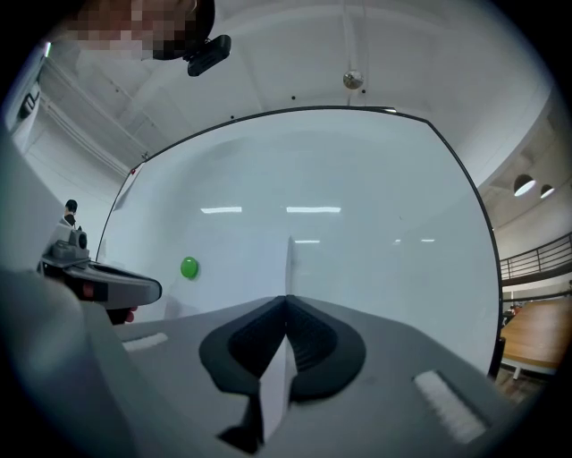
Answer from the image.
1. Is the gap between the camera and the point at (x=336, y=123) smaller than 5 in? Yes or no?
No
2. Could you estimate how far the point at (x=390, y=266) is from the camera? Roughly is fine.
Approx. 13 cm
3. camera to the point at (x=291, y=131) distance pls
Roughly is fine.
Approx. 24 cm
